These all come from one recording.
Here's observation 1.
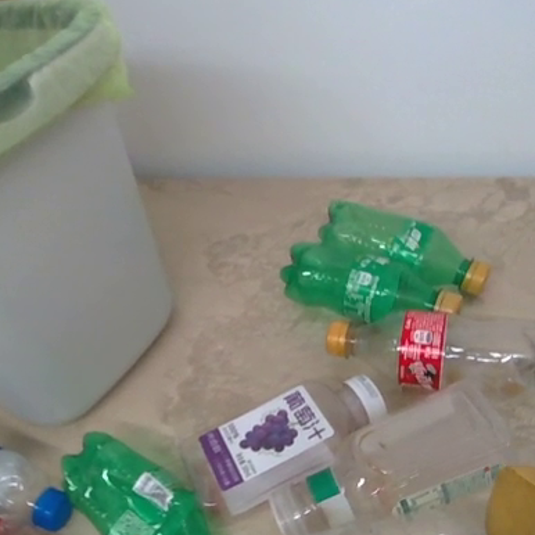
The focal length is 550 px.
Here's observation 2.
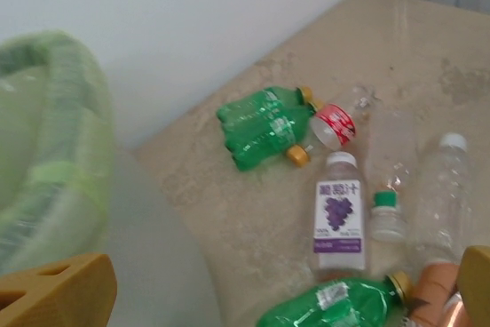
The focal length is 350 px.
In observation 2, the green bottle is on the right.
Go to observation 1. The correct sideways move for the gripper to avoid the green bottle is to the right.
